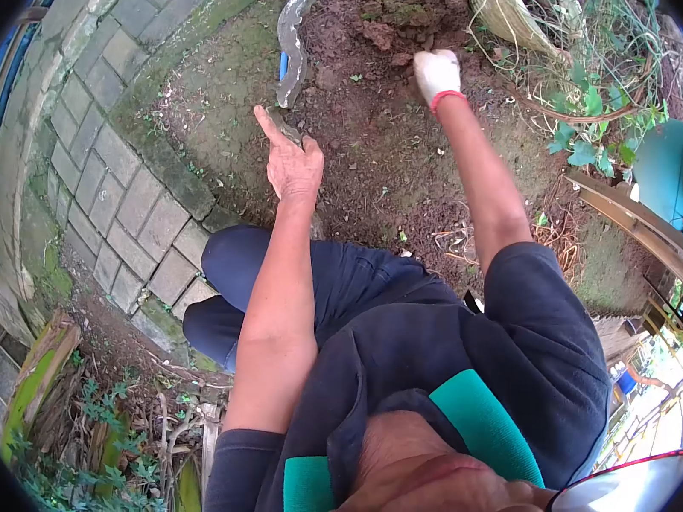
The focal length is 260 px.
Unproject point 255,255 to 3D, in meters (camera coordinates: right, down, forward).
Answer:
(-0.128, -0.001, 0.378)

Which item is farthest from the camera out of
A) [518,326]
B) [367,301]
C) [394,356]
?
[367,301]

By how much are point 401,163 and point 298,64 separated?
0.911 ft

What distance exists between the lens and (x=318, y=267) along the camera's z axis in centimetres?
40.0

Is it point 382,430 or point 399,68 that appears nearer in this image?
point 382,430

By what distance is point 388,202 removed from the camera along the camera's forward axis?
53.3 cm

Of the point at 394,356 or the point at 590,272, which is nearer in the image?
the point at 394,356

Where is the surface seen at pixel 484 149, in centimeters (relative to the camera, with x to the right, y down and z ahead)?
(17.9, -13.3, 27.3)

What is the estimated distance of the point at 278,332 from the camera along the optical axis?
247mm

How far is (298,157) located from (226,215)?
1.213 ft

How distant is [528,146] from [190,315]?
85.9cm

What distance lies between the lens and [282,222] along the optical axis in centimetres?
33.5

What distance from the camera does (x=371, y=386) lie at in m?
0.193

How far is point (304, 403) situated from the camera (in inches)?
7.81

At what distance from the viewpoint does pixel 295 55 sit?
0.967ft

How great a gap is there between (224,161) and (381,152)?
0.424 metres

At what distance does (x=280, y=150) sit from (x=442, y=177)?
0.340 m

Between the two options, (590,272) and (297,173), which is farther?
(590,272)

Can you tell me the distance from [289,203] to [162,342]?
844 millimetres

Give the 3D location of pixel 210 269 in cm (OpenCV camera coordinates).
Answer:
(-22.1, 2.4, 40.5)

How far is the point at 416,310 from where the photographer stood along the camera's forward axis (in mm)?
250

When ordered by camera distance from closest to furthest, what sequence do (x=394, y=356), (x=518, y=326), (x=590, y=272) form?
(x=518, y=326) < (x=394, y=356) < (x=590, y=272)

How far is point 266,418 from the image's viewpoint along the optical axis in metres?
0.180
